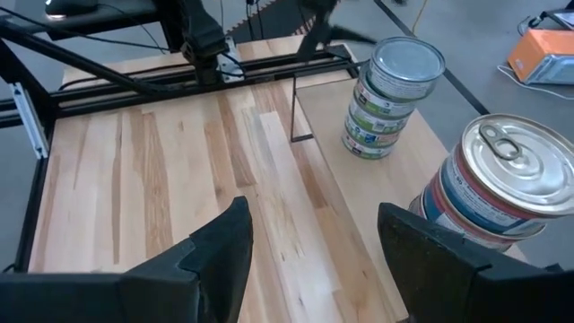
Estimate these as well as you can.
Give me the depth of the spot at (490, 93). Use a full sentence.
The z-distance from the camera to the spot at (490, 93) is 2.115 m.
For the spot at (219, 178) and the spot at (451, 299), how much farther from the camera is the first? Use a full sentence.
The spot at (219, 178) is farther from the camera than the spot at (451, 299) by 0.527 m.
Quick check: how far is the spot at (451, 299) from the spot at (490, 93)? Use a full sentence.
The distance from the spot at (451, 299) to the spot at (490, 93) is 2.555 m.
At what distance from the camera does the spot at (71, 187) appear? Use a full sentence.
The spot at (71, 187) is at a depth of 0.568 m.
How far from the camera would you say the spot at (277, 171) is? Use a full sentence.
From the look of it, the spot at (277, 171) is 0.609 m from the camera.
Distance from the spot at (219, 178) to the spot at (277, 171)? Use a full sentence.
Between the spot at (277, 171) and the spot at (219, 178), the distance is 0.120 m.
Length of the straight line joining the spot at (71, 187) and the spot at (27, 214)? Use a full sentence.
In the real scene, the spot at (71, 187) and the spot at (27, 214) are separated by 0.081 m, point to point.
